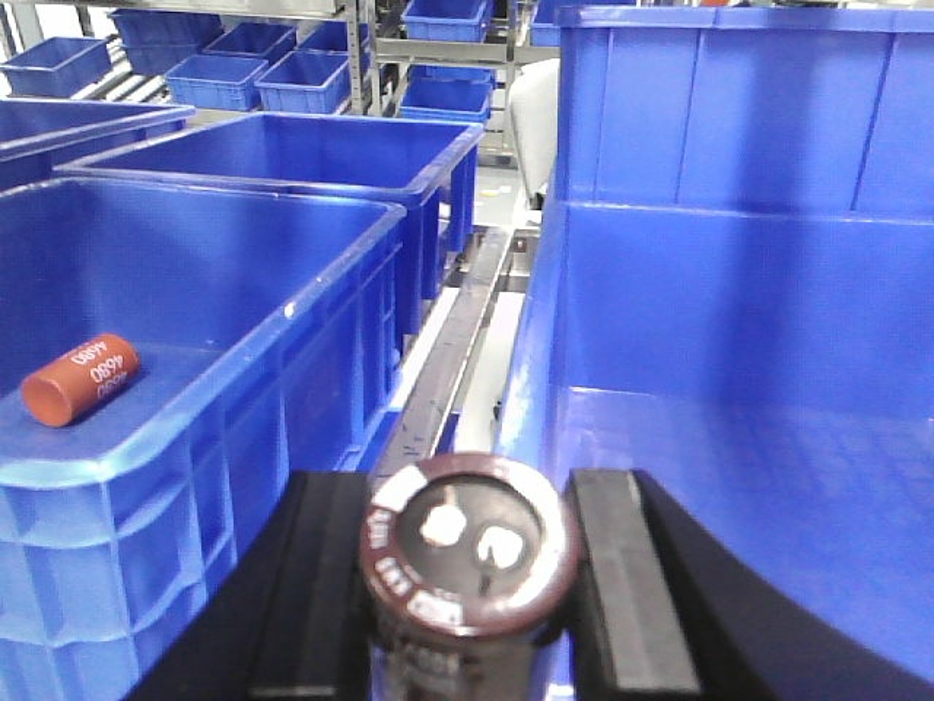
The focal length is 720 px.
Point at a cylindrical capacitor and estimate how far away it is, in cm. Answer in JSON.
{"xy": [469, 539], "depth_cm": 9.2}
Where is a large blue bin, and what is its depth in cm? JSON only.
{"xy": [400, 161], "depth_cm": 98.1}
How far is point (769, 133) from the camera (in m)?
0.527
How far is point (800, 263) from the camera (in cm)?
54.6
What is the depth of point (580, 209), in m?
0.555
